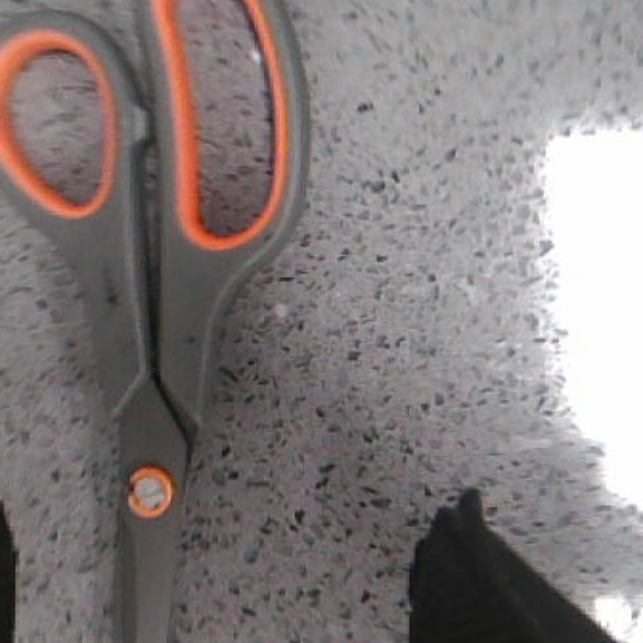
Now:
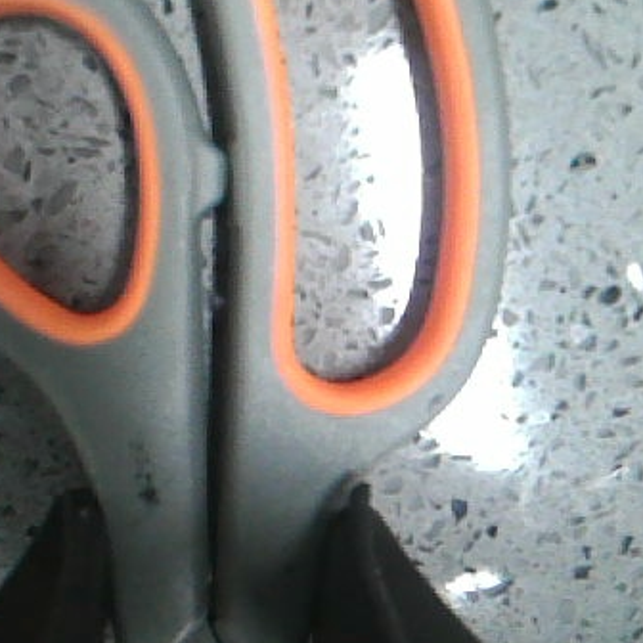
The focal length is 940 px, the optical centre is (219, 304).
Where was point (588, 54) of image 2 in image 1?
[372, 45]
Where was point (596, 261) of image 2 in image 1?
[370, 166]
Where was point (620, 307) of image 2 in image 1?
[384, 194]
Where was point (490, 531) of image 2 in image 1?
[299, 324]
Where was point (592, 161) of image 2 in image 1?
[371, 107]
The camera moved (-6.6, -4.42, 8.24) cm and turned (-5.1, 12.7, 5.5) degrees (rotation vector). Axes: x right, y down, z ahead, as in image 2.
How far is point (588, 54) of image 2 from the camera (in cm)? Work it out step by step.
In image 1: (372, 45)
Lens distortion: small
With the camera's turn undone = (372, 45) rotated by (5.1, -12.7, -5.5) degrees = (134, -49)
Parallax in x = 134 - 588 = -454 px
Pixels from centre = 134 - 219 = -85 px
Depth = (focal length * move right - pixels from centre * move ahead) / parallax = (940 * (-6.6) - (-85) * 8.24) / (-454) = (-6204 - (-700.4)) / (-454) = -5503.6 / (-454) = 12.1 cm
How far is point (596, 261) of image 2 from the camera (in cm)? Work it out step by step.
In image 1: (370, 166)
Lens distortion: small
With the camera's turn undone = (370, 166) rotated by (5.1, -12.7, -5.5) degrees = (143, 77)
Parallax in x = 143 - 596 = -453 px
Pixels from centre = 143 - 219 = -76 px
Depth = (focal length * move right - pixels from centre * move ahead) / parallax = (940 * (-6.6) - (-76) * 8.24) / (-453) = (-6204 - (-626.24)) / (-453) = -5577.76 / (-453) = 12.3 cm
